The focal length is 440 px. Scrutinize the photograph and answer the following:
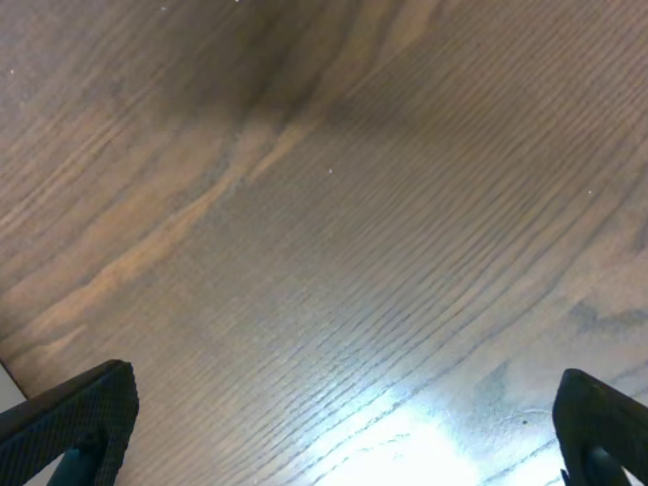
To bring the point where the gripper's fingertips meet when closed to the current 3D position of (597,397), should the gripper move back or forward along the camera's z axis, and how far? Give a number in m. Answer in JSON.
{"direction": "back", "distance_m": 0.018}

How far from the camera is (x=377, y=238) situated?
0.863 ft

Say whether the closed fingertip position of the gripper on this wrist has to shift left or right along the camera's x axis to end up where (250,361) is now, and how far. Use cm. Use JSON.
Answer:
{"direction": "left", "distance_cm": 4.8}

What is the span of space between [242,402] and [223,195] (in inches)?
5.10

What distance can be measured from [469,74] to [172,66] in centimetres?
18.0

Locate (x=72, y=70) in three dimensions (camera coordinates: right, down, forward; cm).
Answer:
(-15.8, -10.8, 27.7)

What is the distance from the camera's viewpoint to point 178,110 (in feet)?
0.891

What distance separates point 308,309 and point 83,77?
0.202 metres

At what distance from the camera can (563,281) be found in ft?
0.831

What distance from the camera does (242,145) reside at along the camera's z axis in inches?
10.58

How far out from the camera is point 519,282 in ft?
0.839

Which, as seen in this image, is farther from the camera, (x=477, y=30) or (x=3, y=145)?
(x=3, y=145)

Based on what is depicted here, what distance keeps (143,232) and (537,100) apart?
0.251 metres

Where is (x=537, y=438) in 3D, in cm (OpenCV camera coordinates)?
(12.9, 11.7, 25.8)

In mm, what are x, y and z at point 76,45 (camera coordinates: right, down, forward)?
(-155, -124, 277)

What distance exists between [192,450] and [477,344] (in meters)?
0.189

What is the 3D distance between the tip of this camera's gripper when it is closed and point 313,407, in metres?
0.188

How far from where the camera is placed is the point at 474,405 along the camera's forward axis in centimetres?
26.1

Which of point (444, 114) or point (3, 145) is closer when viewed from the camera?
point (444, 114)

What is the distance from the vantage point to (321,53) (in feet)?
0.860

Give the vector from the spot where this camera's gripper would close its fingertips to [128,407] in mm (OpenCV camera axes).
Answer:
(-46, 2, 3)

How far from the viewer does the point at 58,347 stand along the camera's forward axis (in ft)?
0.933

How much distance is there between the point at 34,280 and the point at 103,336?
0.058m

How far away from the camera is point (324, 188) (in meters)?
0.265
